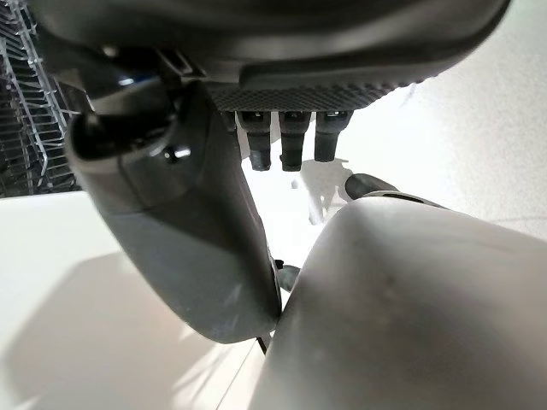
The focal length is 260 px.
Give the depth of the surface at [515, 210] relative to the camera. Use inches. 23.7 inches
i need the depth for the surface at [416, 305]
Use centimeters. 6.3 centimeters
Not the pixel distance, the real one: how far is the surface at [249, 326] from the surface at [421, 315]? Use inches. 1.9 inches
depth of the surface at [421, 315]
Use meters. 0.061 meters
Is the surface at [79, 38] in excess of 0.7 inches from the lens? Yes
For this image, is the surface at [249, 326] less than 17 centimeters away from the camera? Yes
